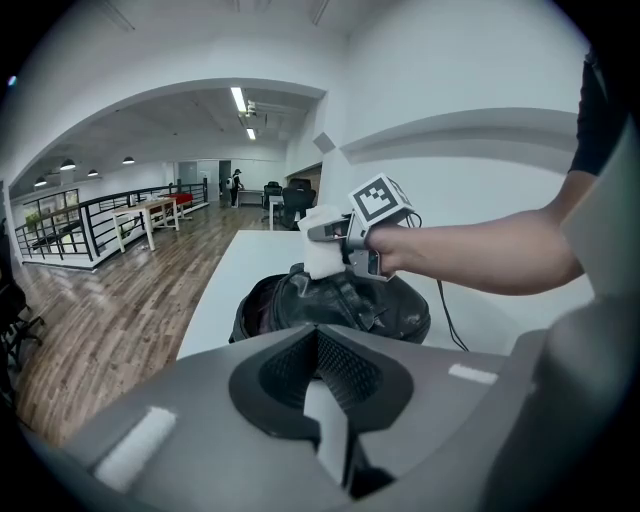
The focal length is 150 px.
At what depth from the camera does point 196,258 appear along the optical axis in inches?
71.10

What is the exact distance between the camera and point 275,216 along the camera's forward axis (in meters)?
3.497

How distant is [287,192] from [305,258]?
6.730ft

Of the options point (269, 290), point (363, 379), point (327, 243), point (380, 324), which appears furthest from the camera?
point (269, 290)

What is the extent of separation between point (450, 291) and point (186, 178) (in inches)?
251.69

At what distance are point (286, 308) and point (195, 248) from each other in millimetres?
2609

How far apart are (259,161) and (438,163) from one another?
5.737 m

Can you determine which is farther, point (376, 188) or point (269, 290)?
point (269, 290)

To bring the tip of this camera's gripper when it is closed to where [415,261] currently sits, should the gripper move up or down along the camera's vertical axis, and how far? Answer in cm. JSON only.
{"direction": "up", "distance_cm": 4.3}

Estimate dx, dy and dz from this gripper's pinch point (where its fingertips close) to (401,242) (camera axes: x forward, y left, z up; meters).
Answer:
(0.088, -0.116, 0.070)

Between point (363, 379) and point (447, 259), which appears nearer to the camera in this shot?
point (363, 379)

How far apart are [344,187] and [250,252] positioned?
1.311 m

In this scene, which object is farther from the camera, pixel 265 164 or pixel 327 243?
pixel 265 164

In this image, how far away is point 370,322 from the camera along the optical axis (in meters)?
0.225

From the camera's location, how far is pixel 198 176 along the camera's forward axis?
420.5 cm

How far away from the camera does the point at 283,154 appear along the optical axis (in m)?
4.889

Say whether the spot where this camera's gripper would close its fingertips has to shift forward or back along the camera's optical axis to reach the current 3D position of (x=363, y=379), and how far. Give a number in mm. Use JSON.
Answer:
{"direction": "back", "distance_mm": 47}

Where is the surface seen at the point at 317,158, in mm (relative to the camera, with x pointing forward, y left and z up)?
(2186, -43, 1536)

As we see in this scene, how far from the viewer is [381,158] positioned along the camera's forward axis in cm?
101.9

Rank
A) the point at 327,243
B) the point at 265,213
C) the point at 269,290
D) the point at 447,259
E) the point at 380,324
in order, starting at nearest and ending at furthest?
the point at 447,259
the point at 380,324
the point at 327,243
the point at 269,290
the point at 265,213

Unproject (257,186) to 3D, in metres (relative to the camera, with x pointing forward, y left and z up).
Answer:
(5.115, 2.118, 2.500)

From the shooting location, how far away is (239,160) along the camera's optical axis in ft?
14.989

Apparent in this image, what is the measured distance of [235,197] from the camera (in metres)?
4.945

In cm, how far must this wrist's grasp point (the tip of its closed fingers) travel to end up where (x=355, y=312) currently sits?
16.0

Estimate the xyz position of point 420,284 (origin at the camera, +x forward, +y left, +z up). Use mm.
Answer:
(502, -403, -117)

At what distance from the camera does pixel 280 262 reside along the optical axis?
521 millimetres

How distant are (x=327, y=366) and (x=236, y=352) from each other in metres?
0.062
